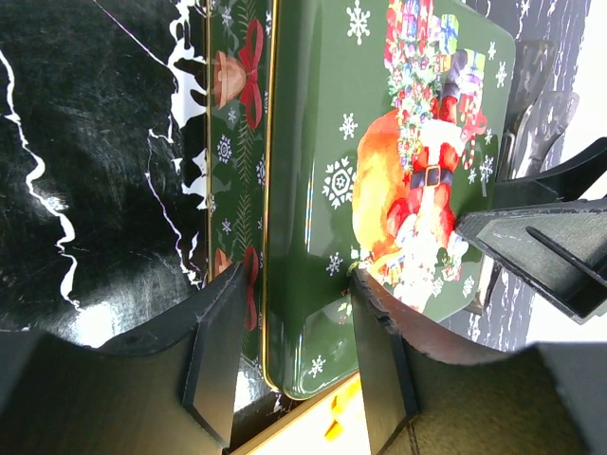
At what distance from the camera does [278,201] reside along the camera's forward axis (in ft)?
0.401

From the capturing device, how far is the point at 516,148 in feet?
1.264

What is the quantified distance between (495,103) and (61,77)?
207 mm

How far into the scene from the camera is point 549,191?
0.813 feet

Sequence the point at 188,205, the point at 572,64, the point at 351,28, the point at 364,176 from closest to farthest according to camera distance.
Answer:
the point at 351,28, the point at 364,176, the point at 188,205, the point at 572,64

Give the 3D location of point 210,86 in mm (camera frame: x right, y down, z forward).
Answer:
(-38, -58, 147)

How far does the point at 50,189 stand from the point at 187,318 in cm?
7.5

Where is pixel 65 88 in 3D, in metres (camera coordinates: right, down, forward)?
(-0.080, -0.047, 0.122)

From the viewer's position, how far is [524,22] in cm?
36.7

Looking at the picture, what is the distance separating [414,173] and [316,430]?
0.644 ft

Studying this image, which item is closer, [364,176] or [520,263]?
[364,176]

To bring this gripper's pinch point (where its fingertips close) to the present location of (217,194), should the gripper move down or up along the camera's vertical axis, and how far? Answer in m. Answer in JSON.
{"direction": "up", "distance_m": 0.034}

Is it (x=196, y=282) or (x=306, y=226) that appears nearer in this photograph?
(x=306, y=226)

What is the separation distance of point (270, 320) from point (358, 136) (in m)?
0.073

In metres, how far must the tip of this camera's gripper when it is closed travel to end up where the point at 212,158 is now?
0.060

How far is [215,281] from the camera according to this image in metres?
0.124

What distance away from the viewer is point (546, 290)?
0.655 feet

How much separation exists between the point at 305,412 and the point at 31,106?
0.215 meters

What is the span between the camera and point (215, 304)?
0.101m

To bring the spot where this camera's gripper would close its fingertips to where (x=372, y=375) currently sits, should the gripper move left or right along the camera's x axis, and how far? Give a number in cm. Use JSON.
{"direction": "right", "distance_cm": 2.1}

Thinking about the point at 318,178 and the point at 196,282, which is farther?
the point at 196,282

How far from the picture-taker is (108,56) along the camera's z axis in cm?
12.8

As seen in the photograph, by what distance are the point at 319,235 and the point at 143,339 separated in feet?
0.223

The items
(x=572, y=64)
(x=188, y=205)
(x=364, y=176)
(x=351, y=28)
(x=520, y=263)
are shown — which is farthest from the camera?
(x=572, y=64)

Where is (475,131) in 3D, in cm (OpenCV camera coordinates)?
(9.1, -5.3, 19.6)

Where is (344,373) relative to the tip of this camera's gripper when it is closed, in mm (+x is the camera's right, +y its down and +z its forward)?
(19, 42, 9)

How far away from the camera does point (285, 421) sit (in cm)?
22.7
